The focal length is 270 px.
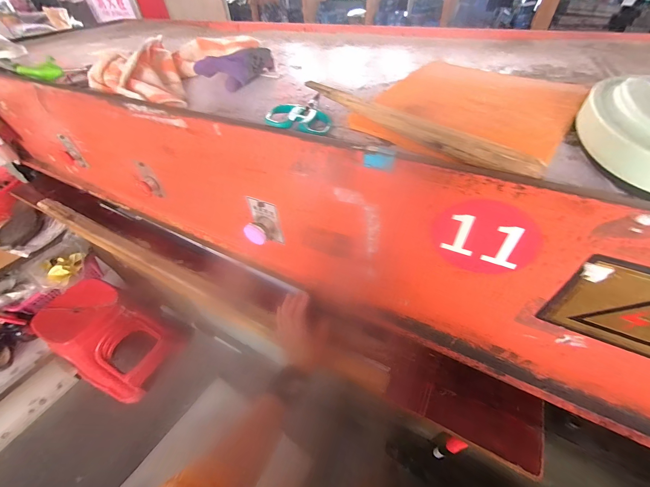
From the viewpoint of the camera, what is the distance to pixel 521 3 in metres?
1.954

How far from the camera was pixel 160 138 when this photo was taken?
453 millimetres

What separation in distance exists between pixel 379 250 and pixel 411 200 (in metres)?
0.101

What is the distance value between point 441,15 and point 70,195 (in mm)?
2487

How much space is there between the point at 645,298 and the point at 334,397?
1.195 m

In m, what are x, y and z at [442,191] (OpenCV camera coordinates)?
(0.113, -0.050, 0.264)

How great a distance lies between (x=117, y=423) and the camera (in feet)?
4.166

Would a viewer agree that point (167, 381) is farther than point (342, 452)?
Yes

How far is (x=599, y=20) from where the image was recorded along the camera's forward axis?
68.11 inches

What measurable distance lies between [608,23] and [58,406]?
3759mm

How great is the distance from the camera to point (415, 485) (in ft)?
3.413

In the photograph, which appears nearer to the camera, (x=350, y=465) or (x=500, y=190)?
(x=500, y=190)

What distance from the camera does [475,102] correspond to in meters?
0.366

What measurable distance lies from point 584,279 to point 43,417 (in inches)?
80.25

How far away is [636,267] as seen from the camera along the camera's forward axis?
0.752 ft

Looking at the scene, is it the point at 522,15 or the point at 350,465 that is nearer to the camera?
the point at 350,465

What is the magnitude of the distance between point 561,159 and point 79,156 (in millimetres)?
965

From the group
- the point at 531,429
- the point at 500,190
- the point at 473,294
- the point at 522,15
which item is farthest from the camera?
the point at 522,15

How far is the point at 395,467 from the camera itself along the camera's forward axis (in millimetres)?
1089

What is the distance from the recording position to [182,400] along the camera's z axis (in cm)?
132.0

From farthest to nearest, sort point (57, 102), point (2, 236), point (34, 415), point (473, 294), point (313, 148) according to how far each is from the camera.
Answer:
point (34, 415) → point (2, 236) → point (57, 102) → point (473, 294) → point (313, 148)

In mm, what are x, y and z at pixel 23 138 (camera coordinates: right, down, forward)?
(-886, -309, 805)

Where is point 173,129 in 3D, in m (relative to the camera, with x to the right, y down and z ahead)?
(-0.231, -0.173, 0.416)
